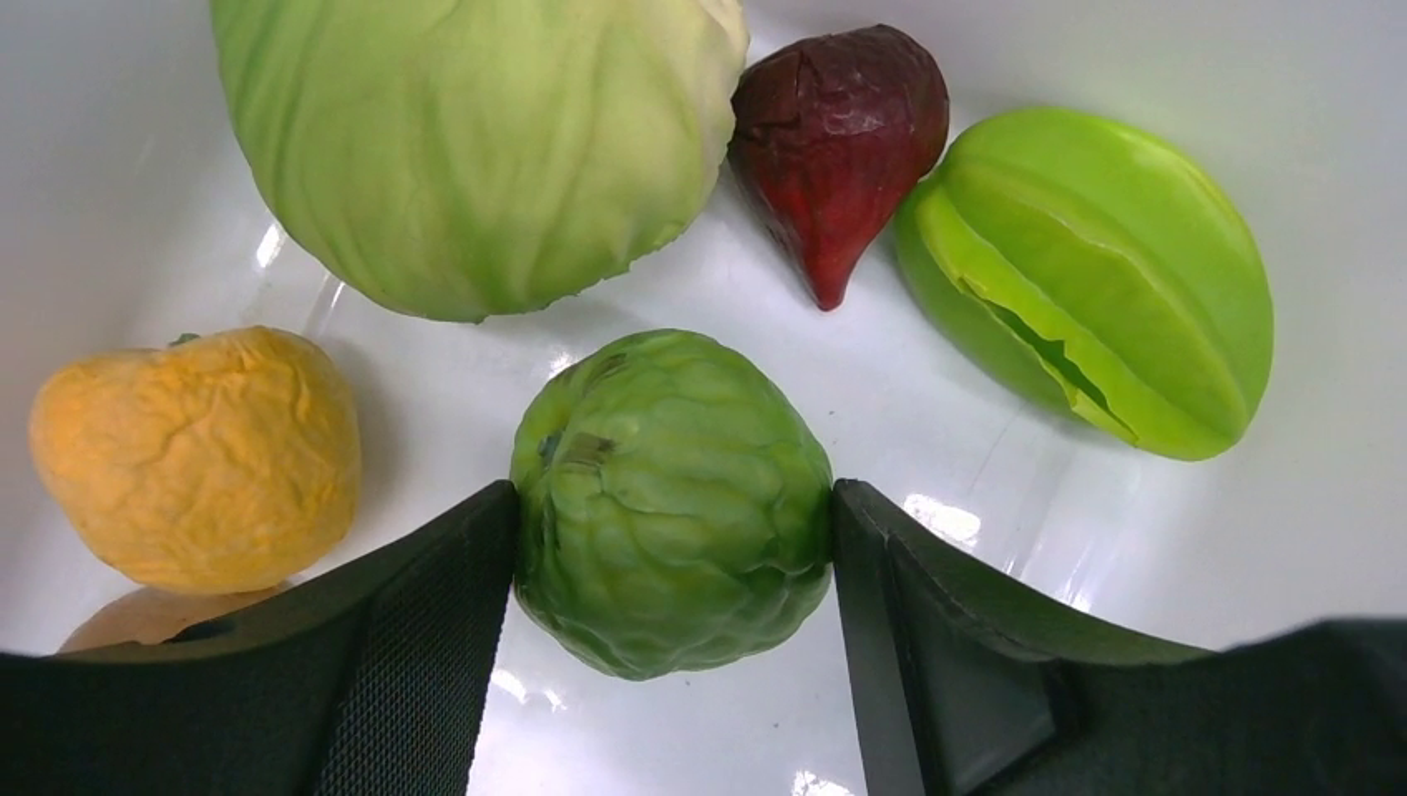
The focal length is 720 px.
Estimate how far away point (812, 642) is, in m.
0.196
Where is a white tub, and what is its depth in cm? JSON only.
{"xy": [1223, 548], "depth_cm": 19.8}
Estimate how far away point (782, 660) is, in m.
0.196
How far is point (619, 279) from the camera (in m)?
0.193
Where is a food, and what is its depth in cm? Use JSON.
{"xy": [671, 465], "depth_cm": 12.2}
